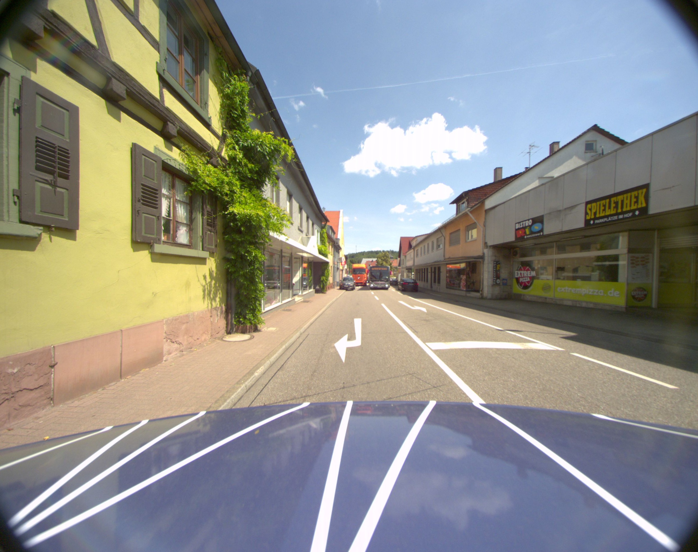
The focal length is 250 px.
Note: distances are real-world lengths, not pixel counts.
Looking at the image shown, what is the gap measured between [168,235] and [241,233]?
1.38 meters

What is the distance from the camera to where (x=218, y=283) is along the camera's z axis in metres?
5.78

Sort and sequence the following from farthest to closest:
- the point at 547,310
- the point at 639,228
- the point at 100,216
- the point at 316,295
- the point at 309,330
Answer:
the point at 316,295
the point at 547,310
the point at 639,228
the point at 309,330
the point at 100,216

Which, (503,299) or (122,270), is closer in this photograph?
(122,270)

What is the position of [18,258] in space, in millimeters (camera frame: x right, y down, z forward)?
(-3239, -193, 2395)

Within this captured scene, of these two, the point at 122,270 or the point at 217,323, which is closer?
the point at 122,270

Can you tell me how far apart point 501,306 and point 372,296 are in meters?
9.81

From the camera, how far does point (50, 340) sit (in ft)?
8.71

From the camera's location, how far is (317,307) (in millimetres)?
13189

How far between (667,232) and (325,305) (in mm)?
14656

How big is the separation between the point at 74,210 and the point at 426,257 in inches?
1355

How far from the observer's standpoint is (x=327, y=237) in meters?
23.6

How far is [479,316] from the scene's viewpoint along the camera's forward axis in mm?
10764

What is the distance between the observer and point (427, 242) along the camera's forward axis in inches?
1318

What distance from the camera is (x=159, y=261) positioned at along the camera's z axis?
3.97 metres

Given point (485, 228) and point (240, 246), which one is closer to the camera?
point (240, 246)

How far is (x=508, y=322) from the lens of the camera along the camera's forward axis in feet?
30.9

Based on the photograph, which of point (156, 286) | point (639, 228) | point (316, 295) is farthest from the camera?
point (316, 295)

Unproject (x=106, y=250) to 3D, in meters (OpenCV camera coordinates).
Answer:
(-3.19, -0.37, 3.20)

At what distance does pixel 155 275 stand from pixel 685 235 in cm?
1559

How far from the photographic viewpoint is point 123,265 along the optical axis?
3434mm

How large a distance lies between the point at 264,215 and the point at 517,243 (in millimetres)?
16363

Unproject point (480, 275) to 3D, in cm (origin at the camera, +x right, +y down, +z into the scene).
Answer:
(1042, -30, 1962)
